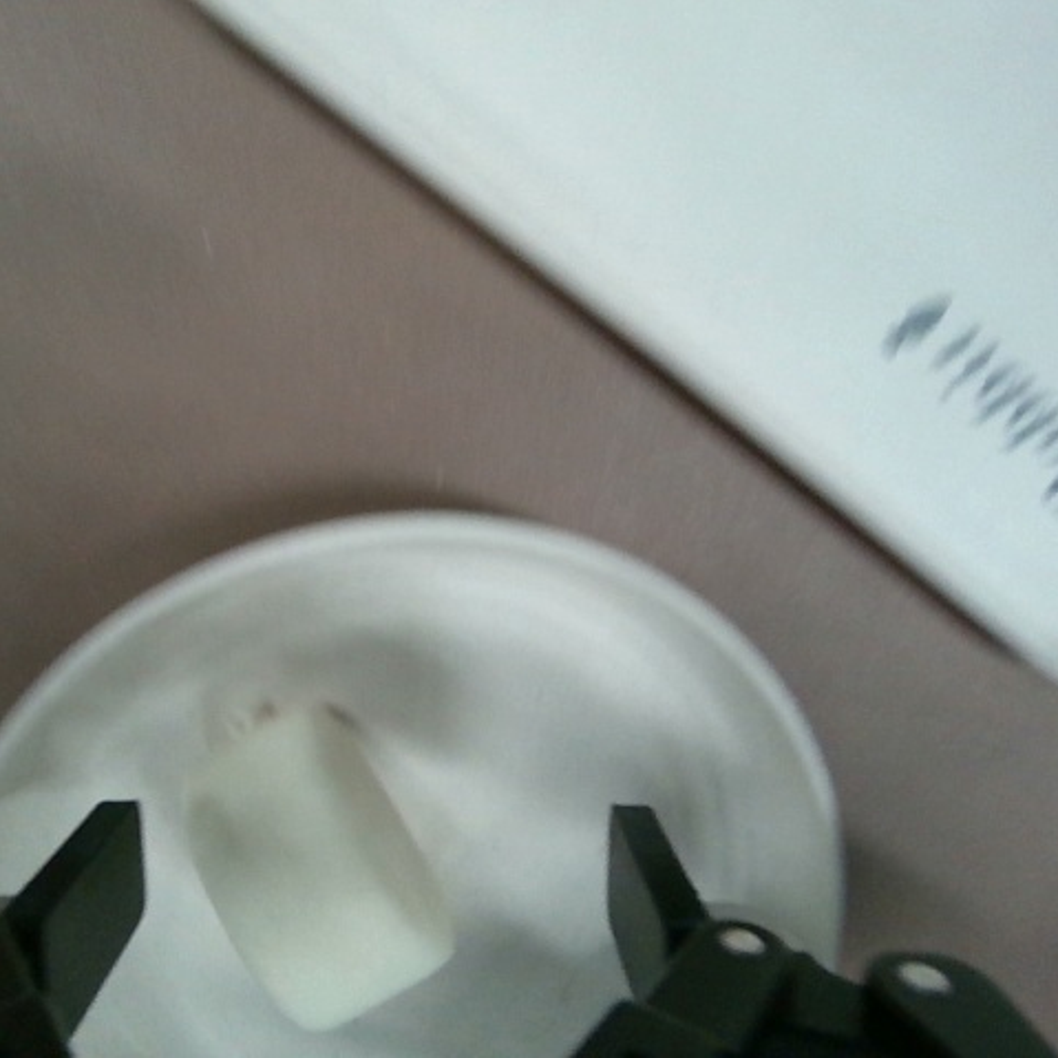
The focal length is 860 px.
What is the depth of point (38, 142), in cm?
16.0
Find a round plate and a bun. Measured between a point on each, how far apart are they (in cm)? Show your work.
Round plate: pixel (599, 685), depth ~ 19.4 cm
Bun: pixel (316, 871), depth ~ 16.5 cm
Offset across the image ~ 6.8 cm
Depth offset = 19.4 - 16.5 = 2.9 cm
Distance = sqrt(offset across the image**2 + depth offset**2) = sqrt(6.8**2 + 2.9**2) = 7.4 cm
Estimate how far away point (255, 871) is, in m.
0.166
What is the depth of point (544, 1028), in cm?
21.3
